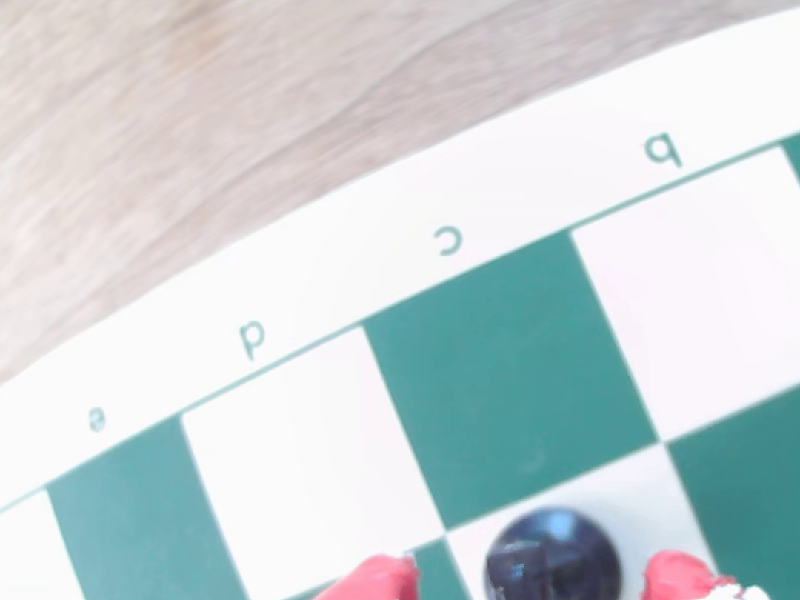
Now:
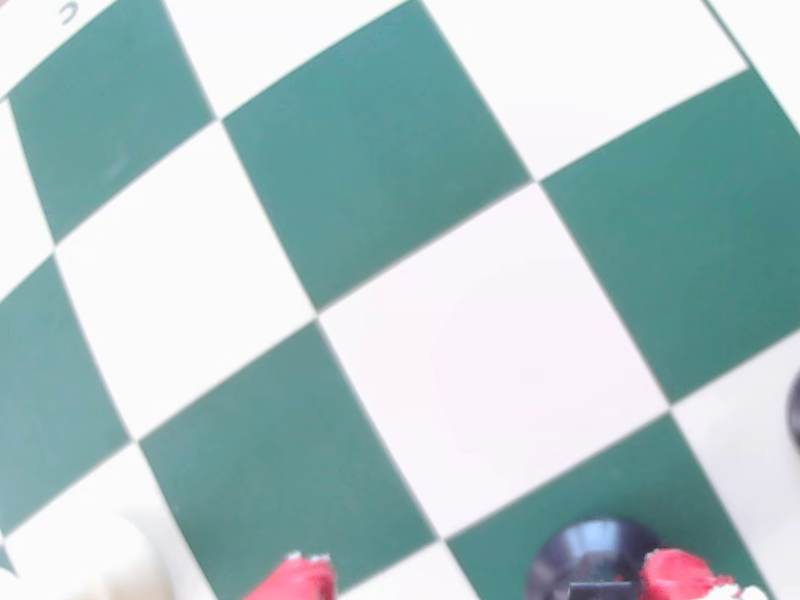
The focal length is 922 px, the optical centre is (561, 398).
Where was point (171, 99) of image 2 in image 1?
[604, 402]
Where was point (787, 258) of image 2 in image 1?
out of view
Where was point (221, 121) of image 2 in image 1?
[666, 444]
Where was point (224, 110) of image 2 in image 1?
[669, 432]
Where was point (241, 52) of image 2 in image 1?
[689, 369]
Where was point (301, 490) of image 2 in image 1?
out of view
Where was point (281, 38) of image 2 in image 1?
[734, 365]
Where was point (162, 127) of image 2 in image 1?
[593, 432]
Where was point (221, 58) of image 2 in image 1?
[666, 369]
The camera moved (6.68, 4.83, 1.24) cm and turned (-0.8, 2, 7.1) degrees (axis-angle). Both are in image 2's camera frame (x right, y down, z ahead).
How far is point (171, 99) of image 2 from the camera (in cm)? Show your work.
Same point in image 1: (604, 402)
Lens distortion: too large to triangulate
Depth ≈ 13.3 cm
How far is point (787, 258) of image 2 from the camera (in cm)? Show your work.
Same point in image 1: out of view, so can't triangulate
Depth ≈ 12.8 cm
